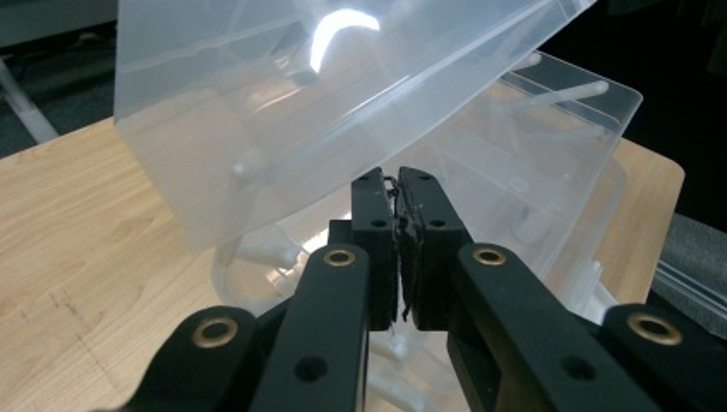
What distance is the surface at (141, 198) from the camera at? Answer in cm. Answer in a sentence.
Judging by eye, the surface at (141, 198) is 38 centimetres from the camera.
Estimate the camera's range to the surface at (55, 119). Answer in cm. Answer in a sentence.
The estimated depth of the surface at (55, 119) from the camera is 142 centimetres.
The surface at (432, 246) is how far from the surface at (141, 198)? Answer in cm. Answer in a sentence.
Going straight from the surface at (141, 198) to the surface at (432, 246) covers 39 centimetres.
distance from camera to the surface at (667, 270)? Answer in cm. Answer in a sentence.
The scene depth at the surface at (667, 270) is 113 centimetres.
